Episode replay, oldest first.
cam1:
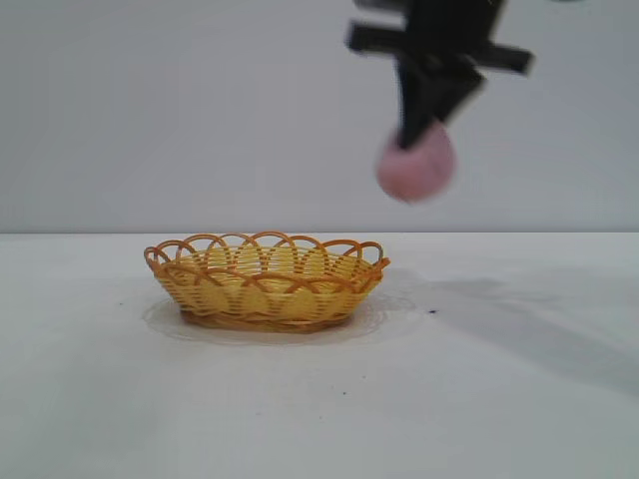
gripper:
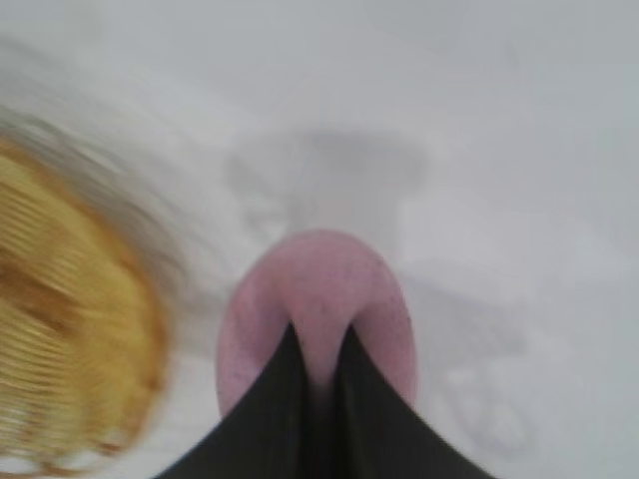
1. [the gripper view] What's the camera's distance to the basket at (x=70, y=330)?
232 mm
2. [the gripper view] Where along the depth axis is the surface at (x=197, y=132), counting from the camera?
221 mm
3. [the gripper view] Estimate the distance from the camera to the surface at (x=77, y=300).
231 mm
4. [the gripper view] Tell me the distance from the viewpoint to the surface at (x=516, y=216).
219 mm
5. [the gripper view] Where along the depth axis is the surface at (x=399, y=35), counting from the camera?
215 mm
